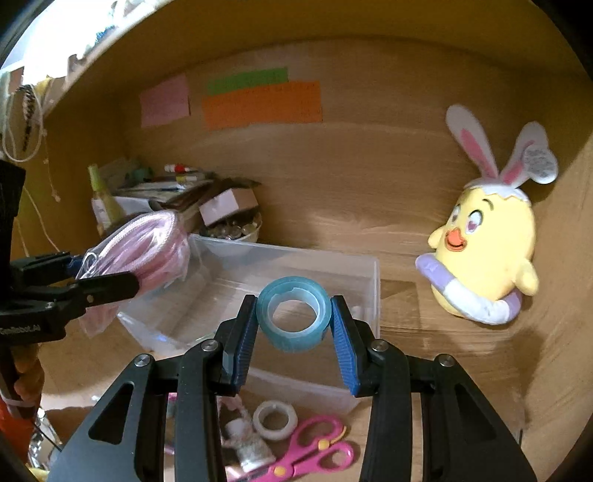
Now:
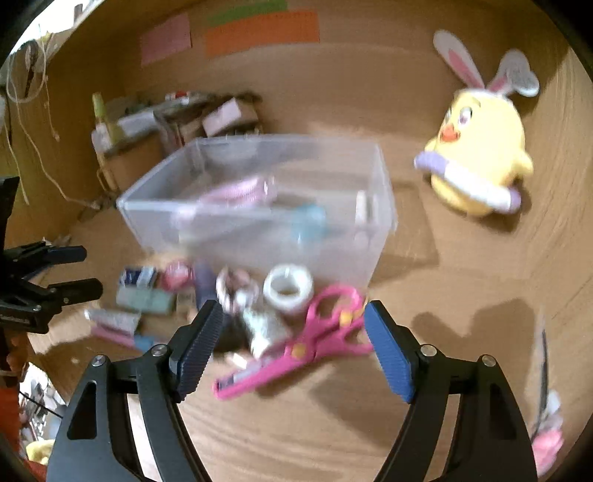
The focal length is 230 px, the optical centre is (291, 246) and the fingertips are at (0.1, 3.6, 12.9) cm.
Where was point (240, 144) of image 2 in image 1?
[235, 245]
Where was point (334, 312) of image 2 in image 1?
[313, 441]
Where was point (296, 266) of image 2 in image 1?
[282, 403]
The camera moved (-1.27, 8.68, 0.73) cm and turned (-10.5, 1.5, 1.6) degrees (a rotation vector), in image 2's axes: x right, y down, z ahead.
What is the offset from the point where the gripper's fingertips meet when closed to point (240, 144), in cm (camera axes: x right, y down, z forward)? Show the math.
Match in image 1: (235, 245)
Lens distortion: too large to triangulate
Depth ≈ 28.1 cm
Right of the camera ≈ -6.8 cm
Down from the camera ≈ -13.7 cm
Offset = (right, down, depth) - fingertips = (-6.8, -13.7, 28.1) - (0.1, 3.6, 12.9) = (-6.9, -17.3, 15.2) cm
Would closing now pinch that exact spot? no
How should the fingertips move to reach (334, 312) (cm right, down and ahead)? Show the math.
Match in image 1: (313, 441)
Lens distortion: too large to triangulate
Depth ≈ 16.9 cm
Right of the camera ≈ 3.2 cm
Down from the camera ≈ 5.0 cm
Offset = (right, down, depth) - fingertips = (3.2, 5.0, 16.9) - (0.1, 3.6, 12.9) = (3.1, 1.4, 4.0) cm
Would closing now pinch that exact spot? no
